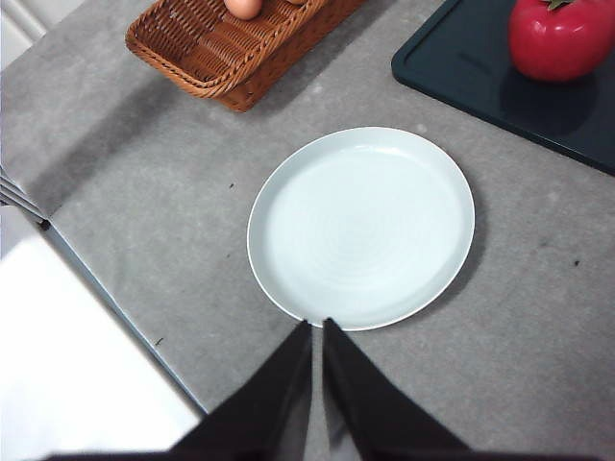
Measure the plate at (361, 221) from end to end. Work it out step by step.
True span ≈ 18.3 cm
Edge pixels: (248, 229), (473, 229)
Span in pixels = 473 - 248 = 225 px
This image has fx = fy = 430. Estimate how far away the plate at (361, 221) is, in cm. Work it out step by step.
Depth = focal length * true span / span in pixels = 430 * 18.3 / 225 = 35.0 cm
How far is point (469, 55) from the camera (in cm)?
41.3
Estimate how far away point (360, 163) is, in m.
0.390
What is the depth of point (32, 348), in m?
0.399
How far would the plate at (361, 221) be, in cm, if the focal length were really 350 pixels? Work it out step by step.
Depth = focal length * true span / span in pixels = 350 * 18.3 / 225 = 28.5 cm
